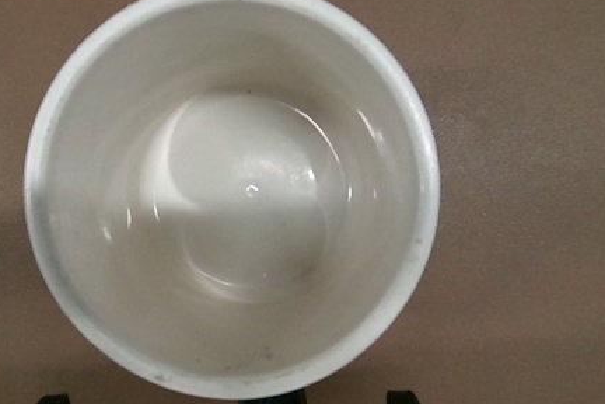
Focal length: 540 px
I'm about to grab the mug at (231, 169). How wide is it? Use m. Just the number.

0.094

